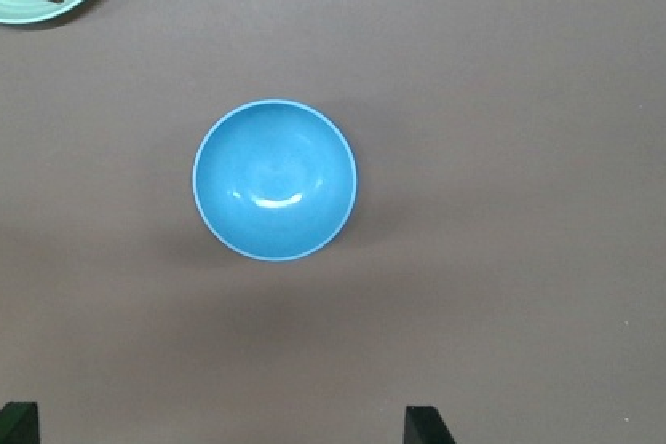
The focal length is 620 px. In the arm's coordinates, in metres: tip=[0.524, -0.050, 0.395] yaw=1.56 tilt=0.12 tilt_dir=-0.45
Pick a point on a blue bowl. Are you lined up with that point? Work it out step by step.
Blue bowl: pixel (275, 179)
Where the gripper would land: (274, 170)
Offset right in the image ≈ 0.001 m
Offset up in the image ≈ -0.008 m
Image right, in the arm's axes = (cos(yaw), sin(yaw)) = (cos(1.56), sin(1.56)) = (0.011, 1.000)
Image up, in the arm's axes = (-sin(yaw), cos(yaw)) = (-1.000, 0.011)
Move = offset right * image right + offset up * image up = 0.001 * (0.011, 1.000) + (-0.008) * (-1.000, 0.011) = (0.008, 0.001) m
Target = tip + move = (0.524, -0.050) + (0.008, 0.001) = (0.532, -0.049) m
Length of the move = sqrt(0.008^2 + 0.001^2) = 0.008 m
Lined up (within 0.02 m)? 0.008 < 0.02, so yes
